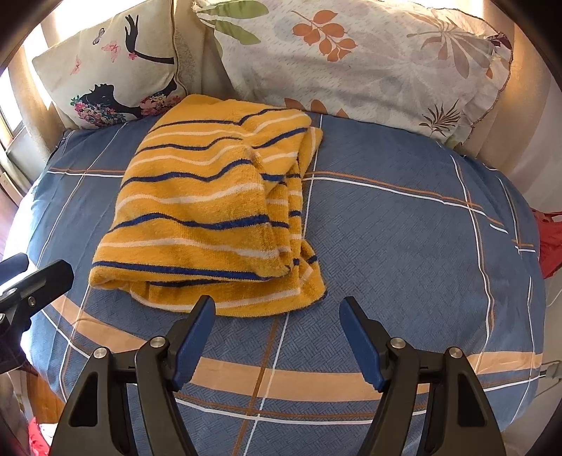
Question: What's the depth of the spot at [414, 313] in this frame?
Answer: Approximately 0.163m.

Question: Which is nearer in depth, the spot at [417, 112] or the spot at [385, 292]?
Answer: The spot at [385, 292].

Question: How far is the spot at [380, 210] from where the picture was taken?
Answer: Approximately 0.213m.

